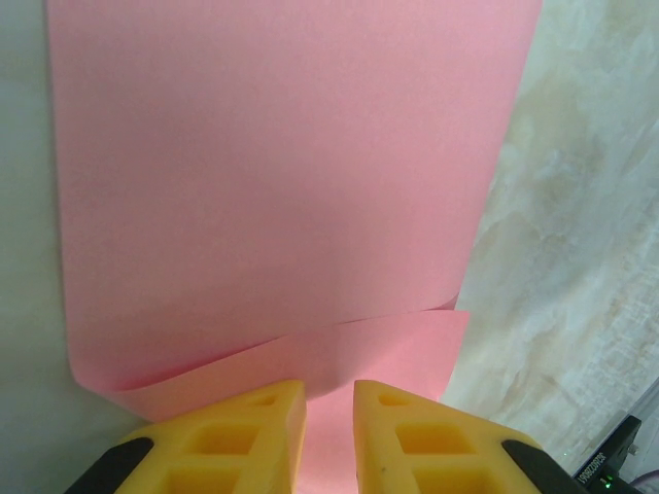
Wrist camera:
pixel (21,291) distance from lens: 53 millimeters.
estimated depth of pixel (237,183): 66 millimeters.
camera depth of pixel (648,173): 184 millimeters.
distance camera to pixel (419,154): 89 millimeters.
